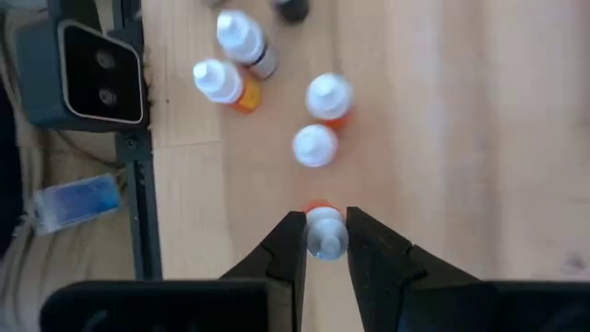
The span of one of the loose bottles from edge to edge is 0.019 m.
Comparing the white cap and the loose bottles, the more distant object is the loose bottles.
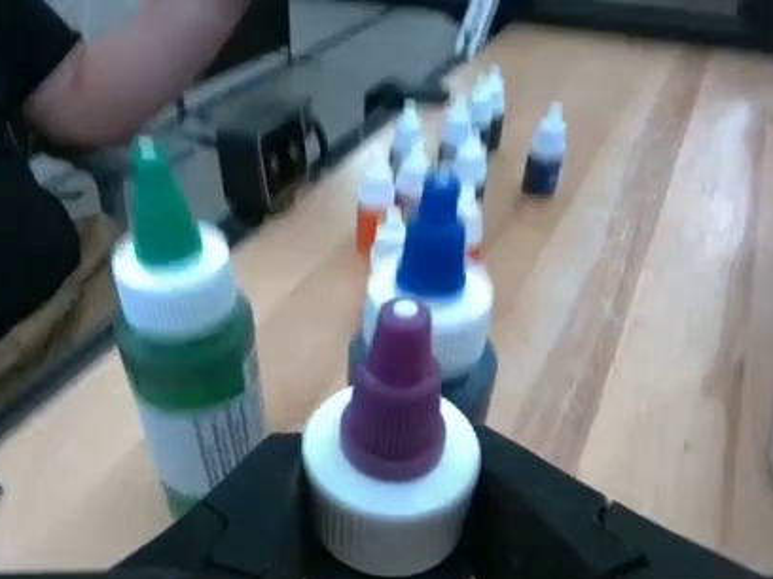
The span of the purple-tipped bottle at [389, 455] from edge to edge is 0.011 m.
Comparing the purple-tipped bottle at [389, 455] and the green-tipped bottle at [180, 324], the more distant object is the green-tipped bottle.
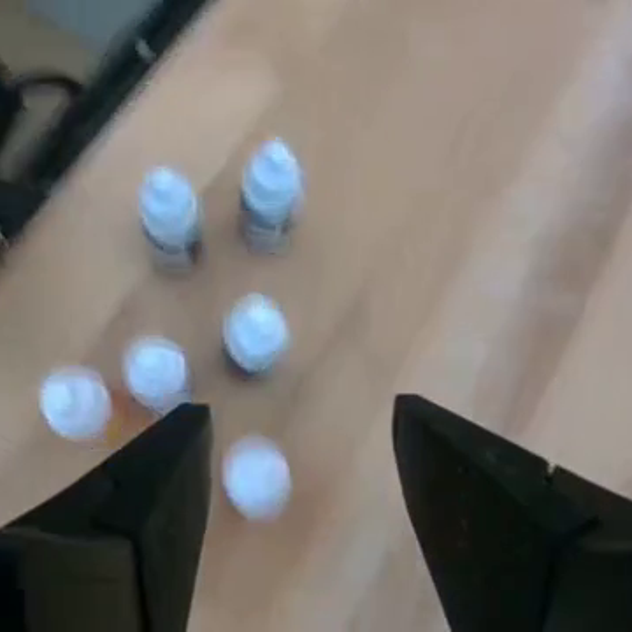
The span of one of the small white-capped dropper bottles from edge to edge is 0.018 m.
